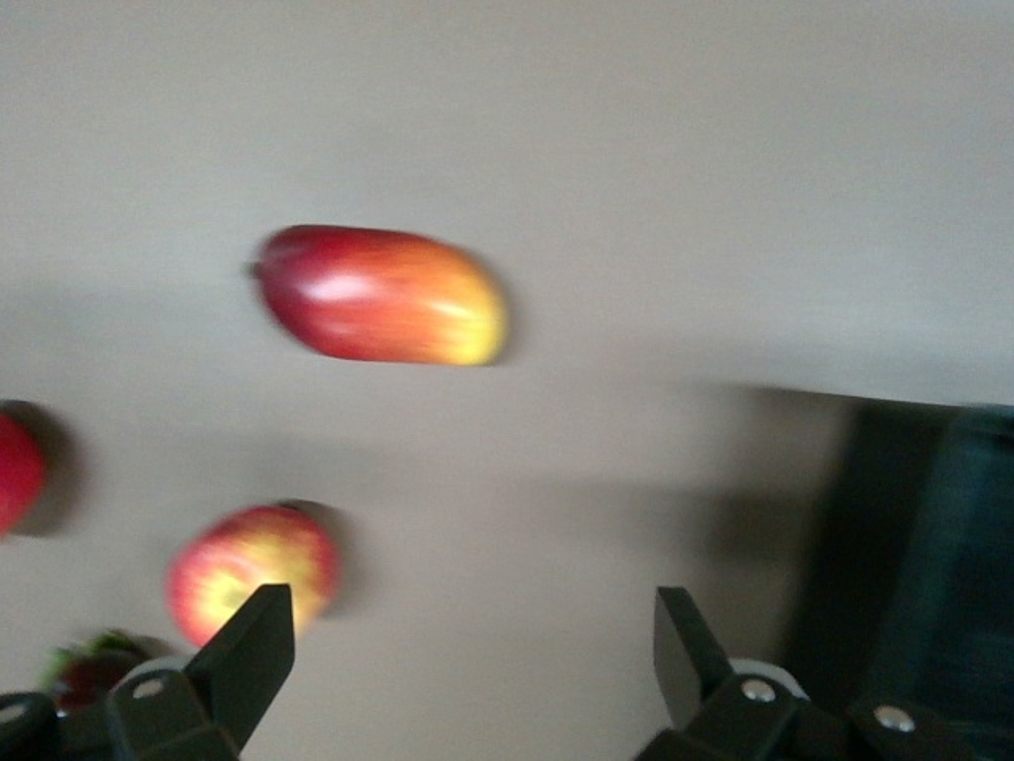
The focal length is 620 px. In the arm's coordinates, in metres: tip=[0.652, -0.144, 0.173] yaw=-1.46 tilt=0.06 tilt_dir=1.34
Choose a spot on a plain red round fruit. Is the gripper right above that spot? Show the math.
Plain red round fruit: at (13, 468)
Where the gripper would land: (512, 479)
Offset right in the image ≈ -0.259 m
Offset up in the image ≈ 0.015 m
Image right, in the arm's axes = (cos(yaw), sin(yaw)) = (cos(-1.46), sin(-1.46)) = (0.111, -0.994)
Image up, in the arm's axes = (-sin(yaw), cos(yaw)) = (0.994, 0.111)
Move = offset right * image right + offset up * image up = -0.259 * (0.111, -0.994) + 0.015 * (0.994, 0.111) = (-0.014, 0.259) m
Target = tip + move = (0.652, -0.144) + (-0.014, 0.259) = (0.638, 0.115) m
Length of the move = sqrt((-0.014)^2 + 0.259^2) = 0.259 m
Lined up (within 0.02 m)? 0.259 >= 0.02, so no
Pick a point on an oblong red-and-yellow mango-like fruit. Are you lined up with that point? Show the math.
Oblong red-and-yellow mango-like fruit: at (381, 298)
Where the gripper would land: (512, 479)
Offset right in the image ≈ -0.054 m
Offset up in the image ≈ 0.096 m
Image right, in the arm's axes = (cos(yaw), sin(yaw)) = (cos(-1.46), sin(-1.46)) = (0.111, -0.994)
Image up, in the arm's axes = (-sin(yaw), cos(yaw)) = (0.994, 0.111)
Move = offset right * image right + offset up * image up = -0.054 * (0.111, -0.994) + 0.096 * (0.994, 0.111) = (0.089, 0.064) m
Target = tip + move = (0.652, -0.144) + (0.089, 0.064) = (0.741, -0.080) m
Length of the move = sqrt(0.089^2 + 0.064^2) = 0.110 m
Lined up (within 0.02 m)? 0.110 >= 0.02, so no
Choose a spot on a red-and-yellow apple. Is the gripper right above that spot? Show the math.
Red-and-yellow apple: at (254, 571)
Where the gripper would land: (512, 479)
Offset right in the image ≈ -0.119 m
Offset up in the image ≈ -0.031 m
Image right, in the arm's axes = (cos(yaw), sin(yaw)) = (cos(-1.46), sin(-1.46)) = (0.111, -0.994)
Image up, in the arm's axes = (-sin(yaw), cos(yaw)) = (0.994, 0.111)
Move = offset right * image right + offset up * image up = -0.119 * (0.111, -0.994) + (-0.031) * (0.994, 0.111) = (-0.044, 0.115) m
Target = tip + move = (0.652, -0.144) + (-0.044, 0.115) = (0.608, -0.029) m
Length of the move = sqrt((-0.044)^2 + 0.115^2) = 0.123 m
Lined up (within 0.02 m)? 0.123 >= 0.02, so no
